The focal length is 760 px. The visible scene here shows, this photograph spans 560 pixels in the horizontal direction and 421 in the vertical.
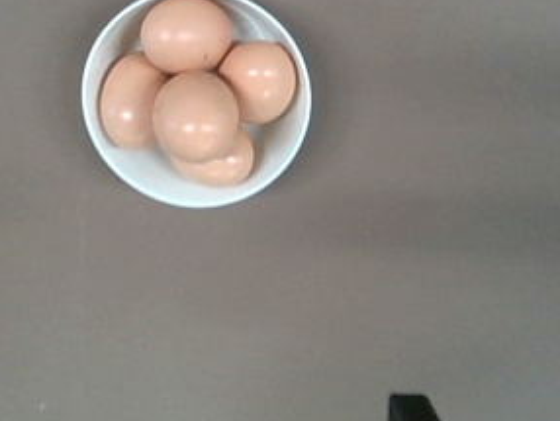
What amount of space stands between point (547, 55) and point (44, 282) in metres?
0.335

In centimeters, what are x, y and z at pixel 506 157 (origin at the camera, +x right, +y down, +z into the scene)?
(13.3, -3.2, 45.7)

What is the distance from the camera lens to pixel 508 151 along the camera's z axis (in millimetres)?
455

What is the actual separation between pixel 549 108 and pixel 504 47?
0.047m

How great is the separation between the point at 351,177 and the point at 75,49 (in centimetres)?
17.9

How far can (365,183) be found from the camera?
46.2 centimetres

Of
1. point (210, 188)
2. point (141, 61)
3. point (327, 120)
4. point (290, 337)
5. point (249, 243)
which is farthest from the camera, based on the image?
point (290, 337)

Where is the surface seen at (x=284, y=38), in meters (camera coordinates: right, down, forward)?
(0.002, -0.087, 0.378)

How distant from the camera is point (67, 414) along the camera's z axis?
0.532 metres

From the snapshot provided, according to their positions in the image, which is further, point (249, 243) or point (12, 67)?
point (249, 243)

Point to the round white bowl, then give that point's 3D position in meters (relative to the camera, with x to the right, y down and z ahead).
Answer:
(147, 169), at (-0.072, -0.023, 0.408)

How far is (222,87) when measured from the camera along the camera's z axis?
1.219ft

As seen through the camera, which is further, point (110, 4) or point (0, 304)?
point (0, 304)

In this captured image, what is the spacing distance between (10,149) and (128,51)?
105 mm

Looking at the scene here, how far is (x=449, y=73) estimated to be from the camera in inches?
17.07

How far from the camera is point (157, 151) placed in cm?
41.0

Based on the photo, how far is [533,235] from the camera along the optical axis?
48.0 cm

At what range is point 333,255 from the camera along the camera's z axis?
0.483 meters
